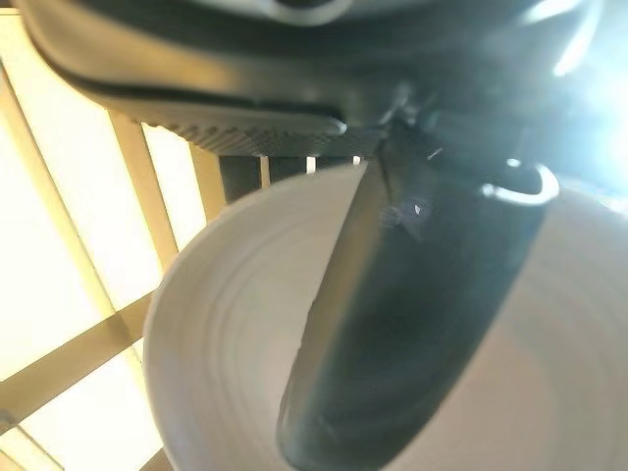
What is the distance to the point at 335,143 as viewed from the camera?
6.3 cm

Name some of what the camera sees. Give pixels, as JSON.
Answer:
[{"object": "plate", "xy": [225, 382]}]

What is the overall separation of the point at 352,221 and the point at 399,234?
0.010m

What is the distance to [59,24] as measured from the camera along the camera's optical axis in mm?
36

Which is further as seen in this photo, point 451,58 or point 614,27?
point 614,27

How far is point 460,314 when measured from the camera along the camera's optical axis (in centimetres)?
6.6

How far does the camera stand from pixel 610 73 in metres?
0.095

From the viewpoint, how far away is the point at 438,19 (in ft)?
0.127

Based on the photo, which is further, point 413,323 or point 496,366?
point 496,366

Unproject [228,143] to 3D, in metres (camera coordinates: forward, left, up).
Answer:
(0.064, 0.021, 0.023)

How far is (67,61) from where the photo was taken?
0.137 feet

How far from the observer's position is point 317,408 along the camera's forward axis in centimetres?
7.3

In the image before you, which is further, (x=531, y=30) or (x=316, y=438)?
(x=316, y=438)

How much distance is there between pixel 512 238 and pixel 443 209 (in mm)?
17

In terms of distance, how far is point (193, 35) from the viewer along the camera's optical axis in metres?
0.038

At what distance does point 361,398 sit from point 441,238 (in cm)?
4.2

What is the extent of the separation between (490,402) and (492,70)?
0.100 m

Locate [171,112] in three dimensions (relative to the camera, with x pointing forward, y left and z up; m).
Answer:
(0.052, 0.027, 0.024)
